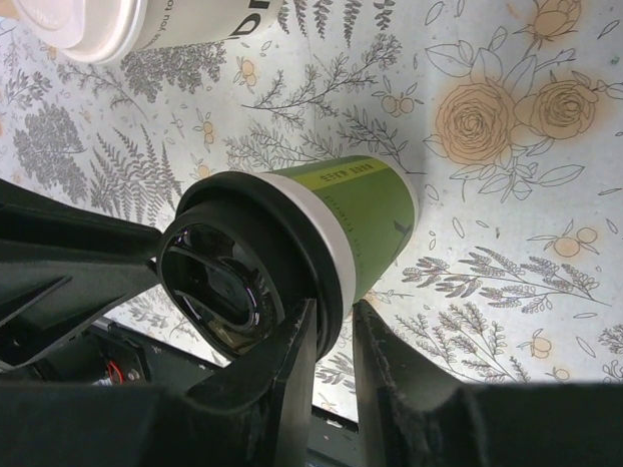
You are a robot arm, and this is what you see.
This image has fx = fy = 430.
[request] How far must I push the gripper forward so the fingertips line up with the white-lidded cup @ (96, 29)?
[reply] Moving straight along its axis, the tool tip reaches the level of the white-lidded cup @ (96, 29) after 3.8 inches.
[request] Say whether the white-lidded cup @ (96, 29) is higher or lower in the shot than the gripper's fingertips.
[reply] In the shot, the white-lidded cup @ (96, 29) appears higher than the gripper's fingertips.
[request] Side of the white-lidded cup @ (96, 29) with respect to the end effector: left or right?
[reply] With respect to the fingers, the white-lidded cup @ (96, 29) is located on the left.
